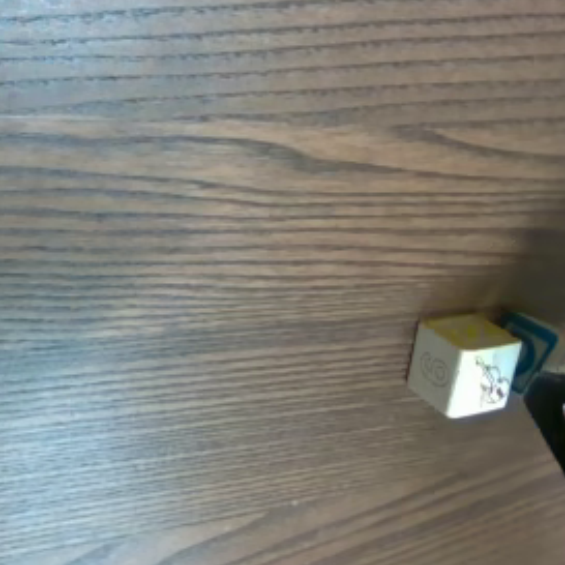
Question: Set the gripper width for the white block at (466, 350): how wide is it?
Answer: The white block at (466, 350) is approximately 1.5 inches in width.

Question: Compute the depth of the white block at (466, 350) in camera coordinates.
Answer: In this image, the depth of the white block at (466, 350) is roughly 10.0 inches.

